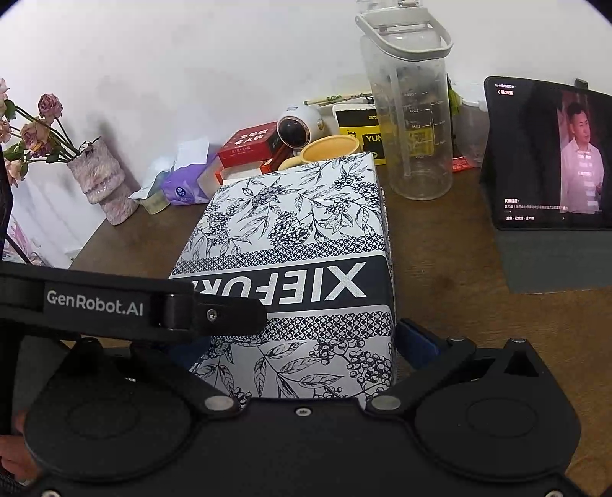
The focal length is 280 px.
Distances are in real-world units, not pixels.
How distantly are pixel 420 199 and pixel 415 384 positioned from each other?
12.16 inches

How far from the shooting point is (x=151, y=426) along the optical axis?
43 millimetres

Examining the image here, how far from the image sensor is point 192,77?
0.480m

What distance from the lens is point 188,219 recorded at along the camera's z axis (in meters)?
0.471

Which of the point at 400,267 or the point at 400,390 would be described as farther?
the point at 400,267

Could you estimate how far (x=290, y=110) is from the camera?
448mm

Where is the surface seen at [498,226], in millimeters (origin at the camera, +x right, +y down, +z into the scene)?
(212, -31, 260)

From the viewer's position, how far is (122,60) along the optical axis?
1.475 feet

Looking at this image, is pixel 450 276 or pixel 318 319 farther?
pixel 450 276

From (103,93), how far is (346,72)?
624mm

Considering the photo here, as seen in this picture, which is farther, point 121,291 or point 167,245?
point 167,245

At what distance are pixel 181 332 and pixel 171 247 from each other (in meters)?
0.408

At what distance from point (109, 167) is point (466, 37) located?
2.671 feet

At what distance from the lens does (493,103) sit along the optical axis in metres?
0.247

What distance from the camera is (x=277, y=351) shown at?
11.9cm

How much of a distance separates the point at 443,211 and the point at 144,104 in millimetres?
683

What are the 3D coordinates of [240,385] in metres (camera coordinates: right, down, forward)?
(-0.028, 0.057, 0.114)

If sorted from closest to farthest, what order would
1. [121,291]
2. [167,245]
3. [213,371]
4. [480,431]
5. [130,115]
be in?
[480,431] → [121,291] → [213,371] → [167,245] → [130,115]

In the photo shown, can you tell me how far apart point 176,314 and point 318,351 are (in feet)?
0.210

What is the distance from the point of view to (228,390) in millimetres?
114

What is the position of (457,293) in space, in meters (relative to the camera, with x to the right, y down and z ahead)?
(0.138, 0.035, 0.230)

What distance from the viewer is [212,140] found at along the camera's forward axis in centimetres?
58.5

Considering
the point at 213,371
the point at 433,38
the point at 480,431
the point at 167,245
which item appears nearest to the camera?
the point at 480,431
